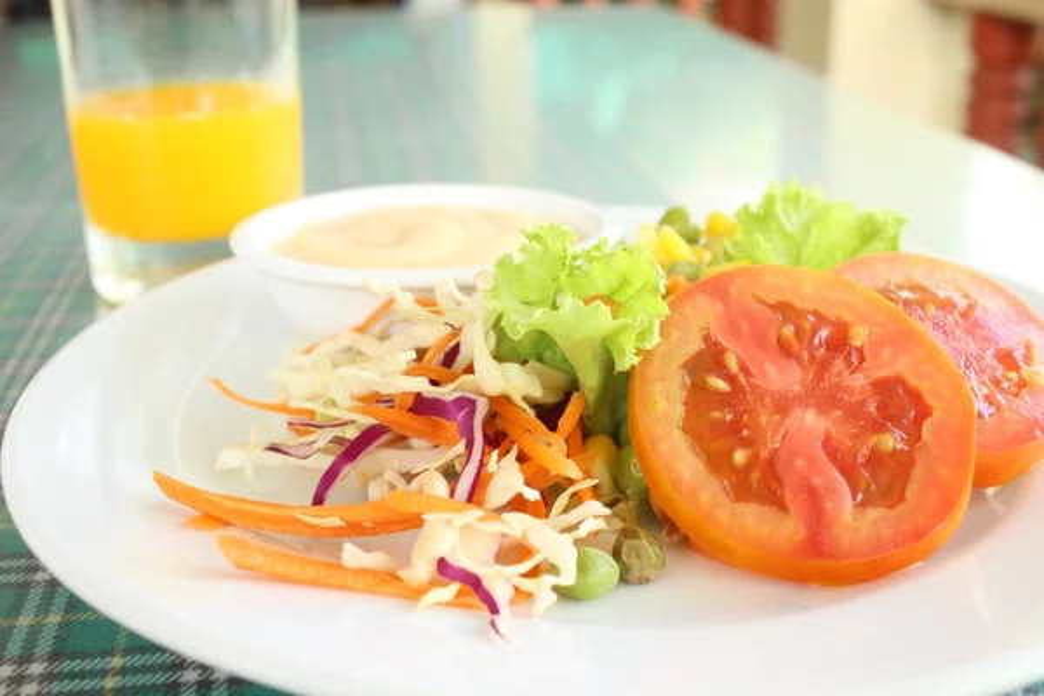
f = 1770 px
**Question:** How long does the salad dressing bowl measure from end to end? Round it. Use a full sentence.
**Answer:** The longest visible dimension of the salad dressing bowl is 0.08 metres.

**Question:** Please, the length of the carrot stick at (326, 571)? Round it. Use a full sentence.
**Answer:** From one end to the other, the carrot stick at (326, 571) is roughly 0.05 metres.

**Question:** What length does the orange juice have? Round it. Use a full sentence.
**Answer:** The length of the orange juice is about 0.06 metres.

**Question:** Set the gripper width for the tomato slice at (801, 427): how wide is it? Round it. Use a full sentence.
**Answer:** To grasp the tomato slice at (801, 427), the gripper must open about 0.06 metres.

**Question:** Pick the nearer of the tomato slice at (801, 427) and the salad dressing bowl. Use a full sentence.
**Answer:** Of the tomato slice at (801, 427) and the salad dressing bowl, the one in front from the camera's view is the tomato slice.

